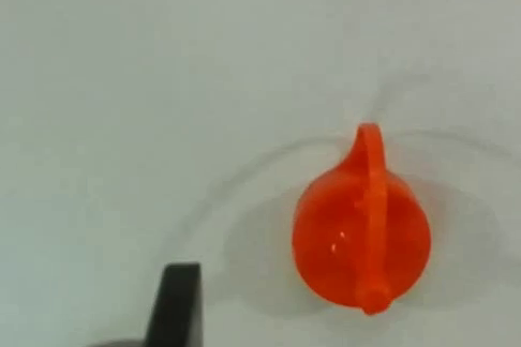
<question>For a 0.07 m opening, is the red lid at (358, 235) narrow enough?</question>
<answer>yes</answer>
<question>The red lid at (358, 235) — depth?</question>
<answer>22.5 cm</answer>
